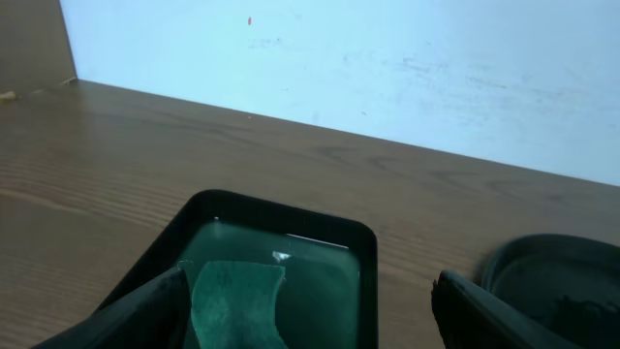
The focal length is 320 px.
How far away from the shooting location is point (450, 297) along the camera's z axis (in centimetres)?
8.6

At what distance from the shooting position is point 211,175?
0.420m

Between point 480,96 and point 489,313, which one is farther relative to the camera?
point 480,96

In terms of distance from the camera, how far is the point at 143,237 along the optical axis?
312 millimetres

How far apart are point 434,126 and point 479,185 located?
134 millimetres

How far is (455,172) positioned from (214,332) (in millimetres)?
464

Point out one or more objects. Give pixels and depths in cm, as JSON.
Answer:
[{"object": "plain white wall", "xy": [387, 68], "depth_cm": 53.3}]

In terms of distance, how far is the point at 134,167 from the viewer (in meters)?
0.408

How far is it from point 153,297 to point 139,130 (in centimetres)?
48.7

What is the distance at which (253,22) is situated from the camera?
1.716 feet

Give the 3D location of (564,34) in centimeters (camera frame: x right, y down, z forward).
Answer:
(38.9, -21.6, 47.9)

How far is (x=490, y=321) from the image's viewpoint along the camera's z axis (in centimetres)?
6.8

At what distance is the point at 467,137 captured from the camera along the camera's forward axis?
58.2 centimetres

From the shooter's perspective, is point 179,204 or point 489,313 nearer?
point 489,313

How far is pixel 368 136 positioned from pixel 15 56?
0.614 metres

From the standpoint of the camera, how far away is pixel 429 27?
49.3cm

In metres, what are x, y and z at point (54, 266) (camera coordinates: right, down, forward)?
(-0.222, 0.079, 0.269)

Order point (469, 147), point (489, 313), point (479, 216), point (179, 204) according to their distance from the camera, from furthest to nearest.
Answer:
point (469, 147) > point (479, 216) > point (179, 204) > point (489, 313)
